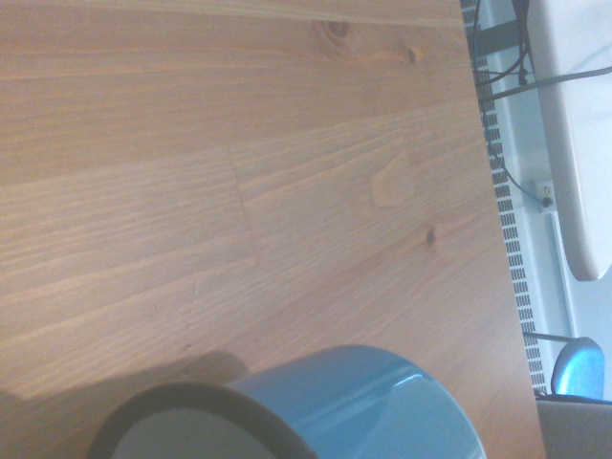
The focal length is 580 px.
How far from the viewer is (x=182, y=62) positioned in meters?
0.19

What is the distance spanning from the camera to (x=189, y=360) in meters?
0.18

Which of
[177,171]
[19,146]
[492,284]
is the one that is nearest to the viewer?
[19,146]

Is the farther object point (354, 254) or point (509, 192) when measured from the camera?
point (509, 192)

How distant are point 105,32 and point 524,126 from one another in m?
1.88

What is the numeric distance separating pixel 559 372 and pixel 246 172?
149.3 cm

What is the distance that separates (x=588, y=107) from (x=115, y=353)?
51.2 centimetres

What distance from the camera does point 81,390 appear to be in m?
0.15

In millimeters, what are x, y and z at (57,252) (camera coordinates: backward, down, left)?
(-153, 4, 64)

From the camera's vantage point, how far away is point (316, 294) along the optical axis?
0.23 meters

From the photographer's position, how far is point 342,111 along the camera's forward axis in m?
0.26

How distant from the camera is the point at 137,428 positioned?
0.439ft

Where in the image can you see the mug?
(363, 406)

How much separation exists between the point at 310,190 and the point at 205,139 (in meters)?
0.06

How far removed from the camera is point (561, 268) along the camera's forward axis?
1903 millimetres

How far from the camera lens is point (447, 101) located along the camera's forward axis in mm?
351

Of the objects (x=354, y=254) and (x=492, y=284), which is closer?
(x=354, y=254)

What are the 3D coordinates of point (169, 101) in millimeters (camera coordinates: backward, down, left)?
(-187, -43, 43)
